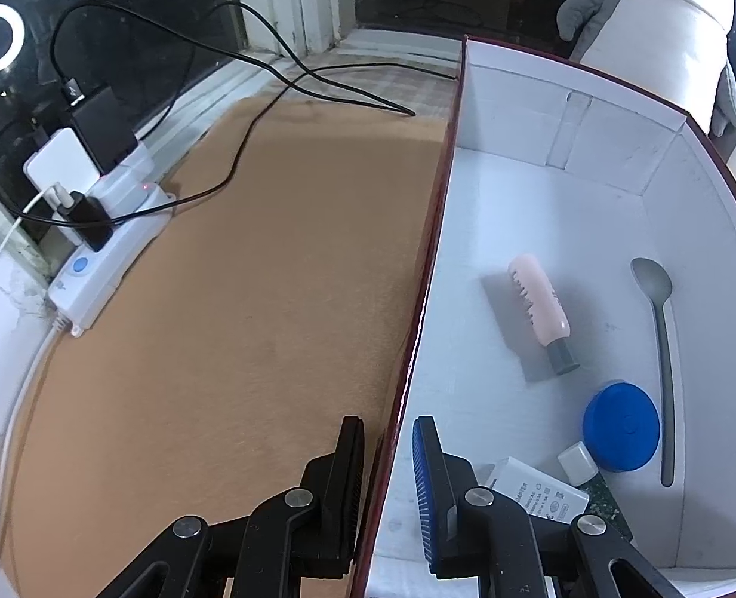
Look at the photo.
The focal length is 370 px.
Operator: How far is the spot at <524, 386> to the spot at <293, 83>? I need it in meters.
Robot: 0.391 m
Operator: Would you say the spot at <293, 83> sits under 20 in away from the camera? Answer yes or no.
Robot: Yes
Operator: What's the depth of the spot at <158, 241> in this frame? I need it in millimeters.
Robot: 252 mm
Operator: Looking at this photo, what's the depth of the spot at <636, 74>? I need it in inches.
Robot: 8.7 in
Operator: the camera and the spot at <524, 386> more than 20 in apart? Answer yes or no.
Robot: No
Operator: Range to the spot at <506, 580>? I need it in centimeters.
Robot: 4.8 cm
